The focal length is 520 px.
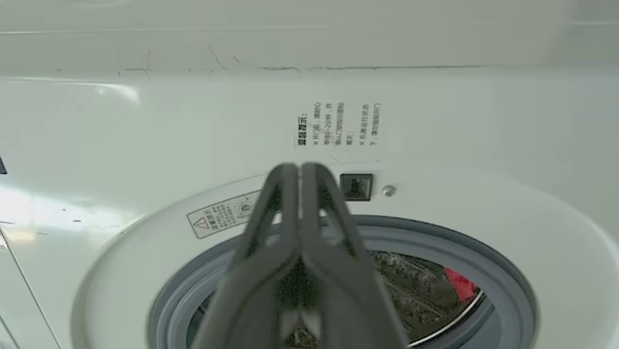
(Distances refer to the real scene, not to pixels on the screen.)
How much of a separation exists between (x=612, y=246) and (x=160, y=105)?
32.5cm

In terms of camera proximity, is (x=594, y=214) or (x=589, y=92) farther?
(x=594, y=214)

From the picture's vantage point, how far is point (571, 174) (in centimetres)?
32.8

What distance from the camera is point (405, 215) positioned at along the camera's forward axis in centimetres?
37.8

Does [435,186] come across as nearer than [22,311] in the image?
Yes

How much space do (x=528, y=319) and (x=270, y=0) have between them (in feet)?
1.119

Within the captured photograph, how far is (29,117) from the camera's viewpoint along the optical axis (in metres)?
0.293

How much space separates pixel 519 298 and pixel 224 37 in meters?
0.317

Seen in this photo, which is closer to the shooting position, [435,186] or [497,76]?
[497,76]

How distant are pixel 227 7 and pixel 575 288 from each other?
35.3 cm

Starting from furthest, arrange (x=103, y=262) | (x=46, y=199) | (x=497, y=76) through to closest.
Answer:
1. (x=103, y=262)
2. (x=46, y=199)
3. (x=497, y=76)

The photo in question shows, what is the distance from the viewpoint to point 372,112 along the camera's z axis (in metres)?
0.296

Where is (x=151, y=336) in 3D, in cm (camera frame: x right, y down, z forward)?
(-14.2, 14.4, 46.8)

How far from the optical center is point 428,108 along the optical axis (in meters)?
0.295

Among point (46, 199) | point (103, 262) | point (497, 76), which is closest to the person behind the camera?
point (497, 76)

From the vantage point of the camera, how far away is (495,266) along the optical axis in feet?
1.350

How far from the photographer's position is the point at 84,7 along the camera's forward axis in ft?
1.121

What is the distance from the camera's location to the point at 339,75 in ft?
0.923

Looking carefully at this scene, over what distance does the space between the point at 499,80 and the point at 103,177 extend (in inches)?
9.47

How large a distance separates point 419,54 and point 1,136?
9.76 inches

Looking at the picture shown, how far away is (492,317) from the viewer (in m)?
0.531

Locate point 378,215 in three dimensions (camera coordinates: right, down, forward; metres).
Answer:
(0.049, 0.029, 0.378)

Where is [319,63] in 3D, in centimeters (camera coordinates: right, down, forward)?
(0.5, -6.1, 28.4)
